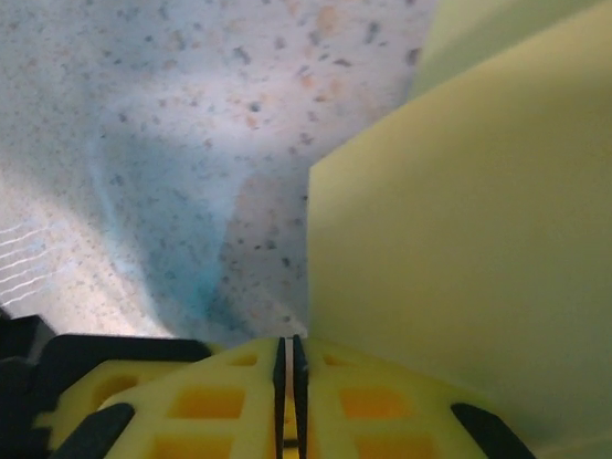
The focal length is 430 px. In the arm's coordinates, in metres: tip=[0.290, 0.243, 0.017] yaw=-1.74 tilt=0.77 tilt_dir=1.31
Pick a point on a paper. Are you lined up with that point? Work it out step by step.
Paper: at (481, 261)
Where the gripper would land if lowered straight down: (320, 335)
Error right in the image ≈ 0.033 m
Error up in the image ≈ 0.035 m
Image right, in the arm's axes = (cos(yaw), sin(yaw)) = (cos(-1.74), sin(-1.74)) = (-0.168, -0.986)
Image up, in the arm's axes = (-sin(yaw), cos(yaw)) = (0.986, -0.168)
Move = error right × image right + error up × image up = 0.033 × (-0.168, -0.986) + 0.035 × (0.986, -0.168) = (0.029, -0.038) m
Goal = tip + move = (0.290, 0.243) + (0.029, -0.038) = (0.319, 0.205) m
Distance to move = √(0.029² + (-0.038)²) = 0.048 m
Lined up (within 0.02 m)? 0.048 ≥ 0.02, so no
